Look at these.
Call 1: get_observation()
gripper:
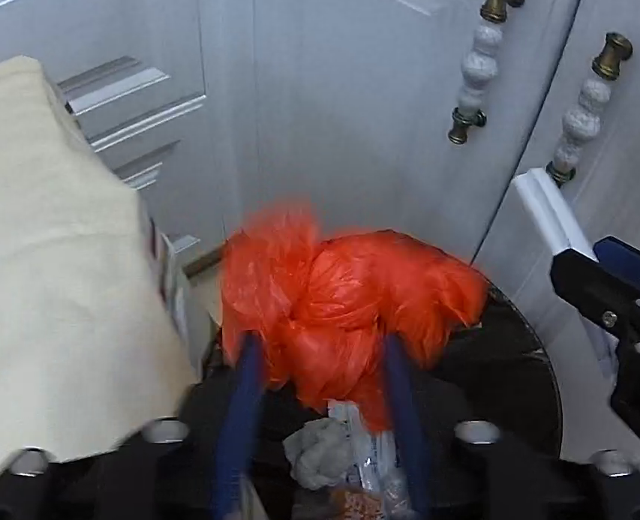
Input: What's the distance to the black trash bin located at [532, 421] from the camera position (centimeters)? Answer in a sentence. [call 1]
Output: From where the picture was taken, the black trash bin located at [532, 421] is about 32.6 cm away.
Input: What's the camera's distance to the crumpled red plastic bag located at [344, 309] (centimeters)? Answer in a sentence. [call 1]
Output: The camera depth at the crumpled red plastic bag located at [344, 309] is 11.4 cm.
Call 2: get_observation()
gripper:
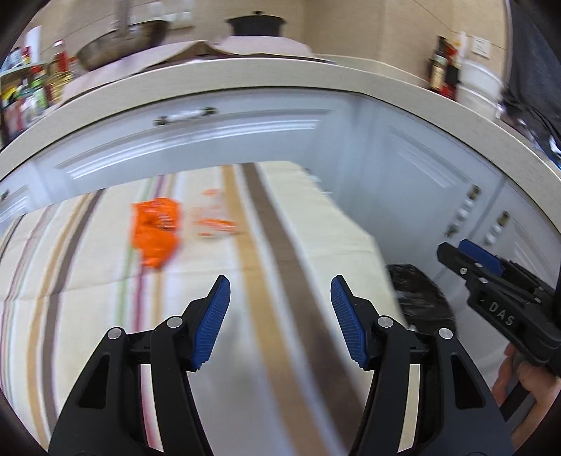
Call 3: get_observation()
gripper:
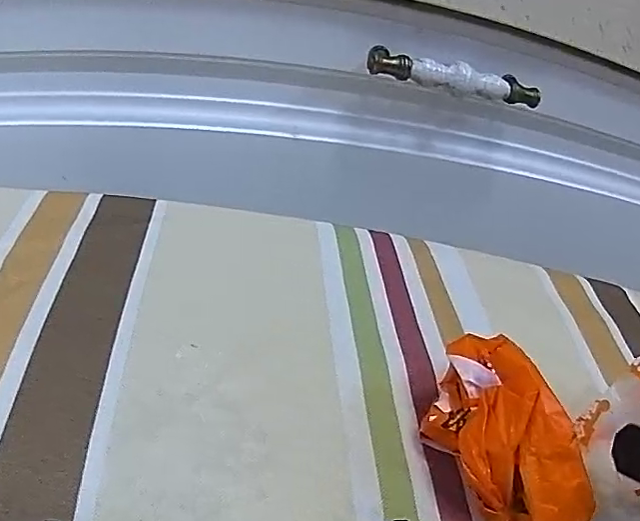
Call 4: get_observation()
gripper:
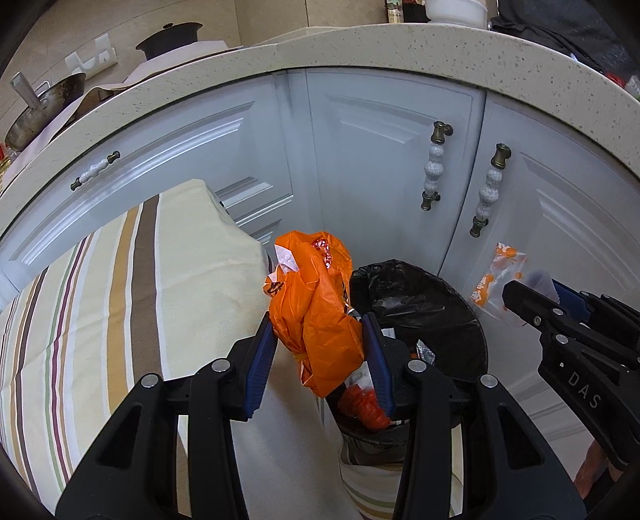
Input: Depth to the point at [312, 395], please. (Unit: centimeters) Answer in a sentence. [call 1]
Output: Relative to the camera, the point at [312, 395] sits at a depth of 11.7 cm.
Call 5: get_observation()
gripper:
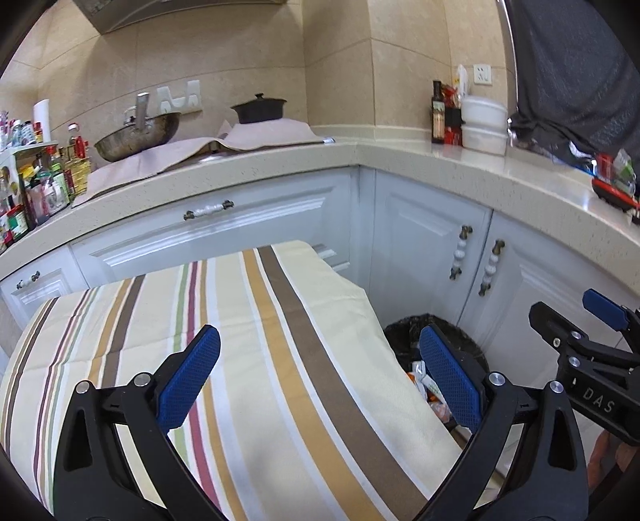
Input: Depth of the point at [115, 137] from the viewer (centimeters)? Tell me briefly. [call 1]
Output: The camera depth at the point at [115, 137] is 52.6 cm.
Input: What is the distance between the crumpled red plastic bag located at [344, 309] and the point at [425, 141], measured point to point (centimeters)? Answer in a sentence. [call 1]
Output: The Euclidean distance from the crumpled red plastic bag located at [344, 309] to the point at [425, 141] measures 27.9 cm.
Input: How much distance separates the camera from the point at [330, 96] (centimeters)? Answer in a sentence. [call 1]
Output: Along the camera's viewing axis, the point at [330, 96] is 42.9 cm out.
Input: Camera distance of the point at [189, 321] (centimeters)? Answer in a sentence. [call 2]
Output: The distance from the camera to the point at [189, 321] is 7.8 cm.
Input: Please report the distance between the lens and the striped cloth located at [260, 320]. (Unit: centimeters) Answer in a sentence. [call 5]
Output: From where the picture was taken, the striped cloth located at [260, 320] is about 31.7 cm away.
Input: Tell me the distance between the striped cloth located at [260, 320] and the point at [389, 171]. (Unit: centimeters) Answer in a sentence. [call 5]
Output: The point at [389, 171] lies at a distance from the striped cloth located at [260, 320] of about 43.2 cm.
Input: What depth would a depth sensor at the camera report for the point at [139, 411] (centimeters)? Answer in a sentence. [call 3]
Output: The point at [139, 411] lies at roughly 19.7 cm from the camera.
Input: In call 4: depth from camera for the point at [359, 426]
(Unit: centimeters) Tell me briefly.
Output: The camera depth at the point at [359, 426] is 26.0 cm.
